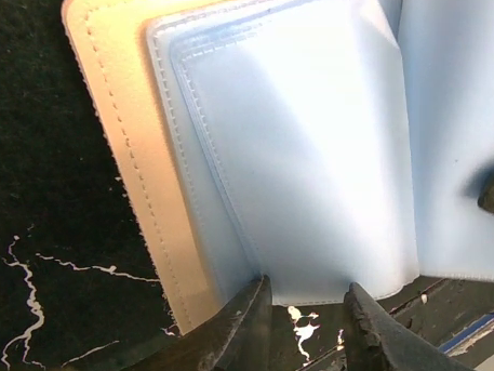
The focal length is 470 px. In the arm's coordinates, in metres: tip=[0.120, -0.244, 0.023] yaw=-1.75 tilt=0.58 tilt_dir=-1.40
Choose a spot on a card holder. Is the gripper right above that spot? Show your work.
Card holder: at (282, 85)
Where the gripper would land: (303, 286)
Gap right in the picture ~ -0.005 m
Gap up in the picture ~ 0.066 m
Picture right, in the arm's axes = (cos(yaw), sin(yaw)) = (cos(-1.75), sin(-1.75)) = (-0.178, -0.984)
Picture up, in the arm's axes = (-sin(yaw), cos(yaw)) = (0.984, -0.178)
Move = gap right * picture right + gap up * picture up = -0.005 * (-0.178, -0.984) + 0.066 * (0.984, -0.178) = (0.066, -0.007) m
Target = tip + move = (0.120, -0.244) + (0.066, -0.007) = (0.186, -0.251) m
Length of the move = sqrt(0.066**2 + (-0.007)**2) = 0.066 m
Lined up (within 0.02 m)? 0.066 >= 0.02, so no
